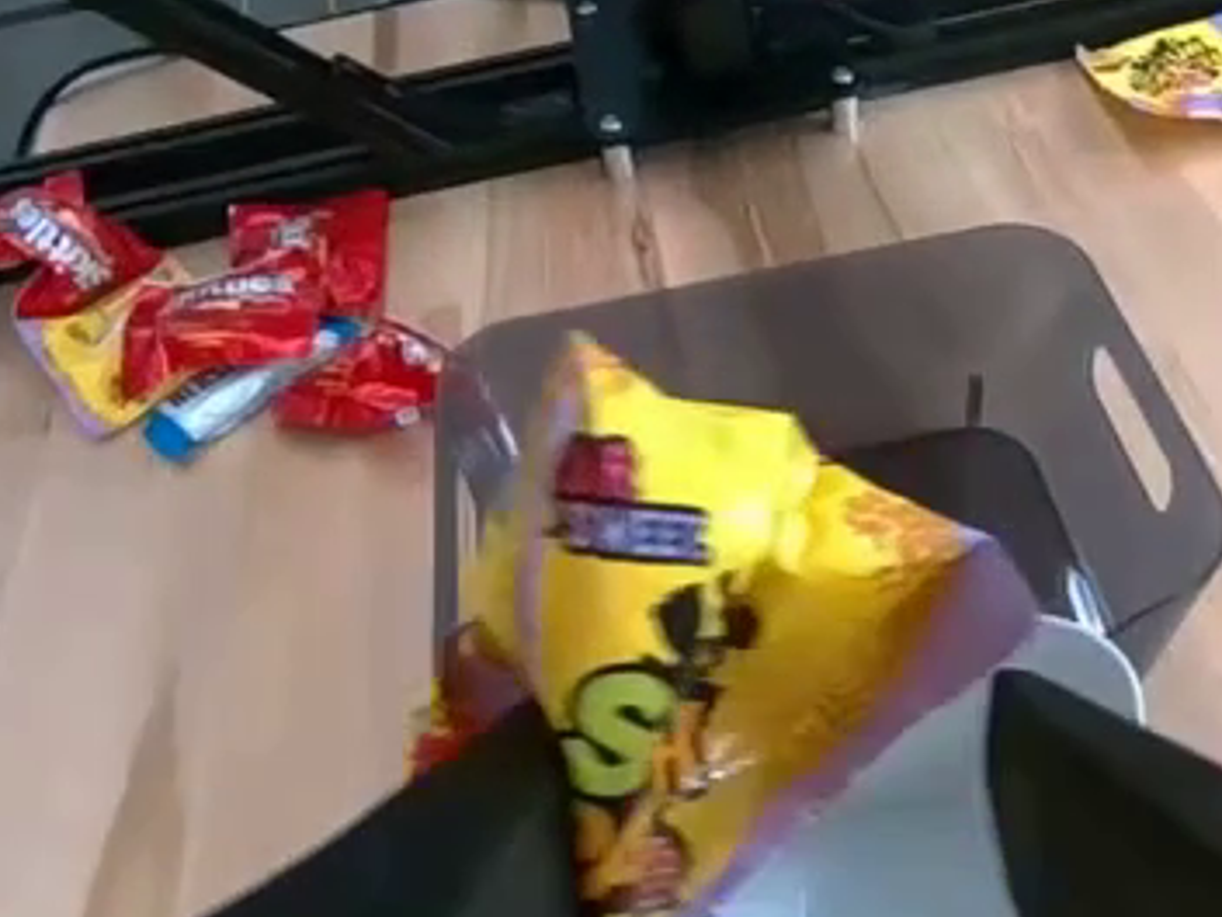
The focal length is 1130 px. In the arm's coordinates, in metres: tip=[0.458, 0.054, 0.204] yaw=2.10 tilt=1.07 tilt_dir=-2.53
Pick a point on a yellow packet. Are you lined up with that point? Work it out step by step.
Yellow packet: pixel (699, 654)
Going straight down, the gripper lands at: (810, 715)
Offset right in the picture: about -0.008 m
Offset up in the picture: about -0.006 m, after correcting for the viewing angle (in raw pixels, the point is above the landing spot)
Picture right, in the arm's axes = (cos(yaw), sin(yaw)) = (cos(2.10), sin(2.10)) = (-0.505, 0.863)
Picture up, in the arm's axes = (-sin(yaw), cos(yaw)) = (-0.863, -0.505)
Move = offset right * picture right + offset up * picture up = -0.008 * (-0.505, 0.863) + (-0.006) * (-0.863, -0.505) = (0.009, -0.004) m
Goal = tip + move = (0.458, 0.054) + (0.009, -0.004) = (0.467, 0.050) m
Distance to move = sqrt(0.009^2 + (-0.004)^2) = 0.010 m
Lined up (within 0.02 m)? 0.010 < 0.02, so yes
